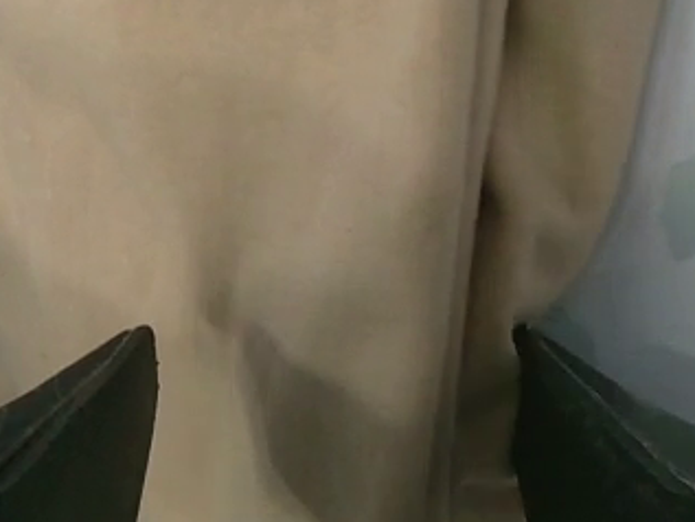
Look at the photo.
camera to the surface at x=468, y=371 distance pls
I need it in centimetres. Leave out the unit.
14.5
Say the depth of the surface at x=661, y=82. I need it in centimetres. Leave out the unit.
12.8
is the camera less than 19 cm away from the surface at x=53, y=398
yes
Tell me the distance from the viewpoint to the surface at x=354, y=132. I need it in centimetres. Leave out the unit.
12.9
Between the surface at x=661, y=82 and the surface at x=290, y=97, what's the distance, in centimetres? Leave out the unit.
5.6
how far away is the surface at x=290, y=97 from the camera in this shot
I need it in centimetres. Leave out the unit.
13.6
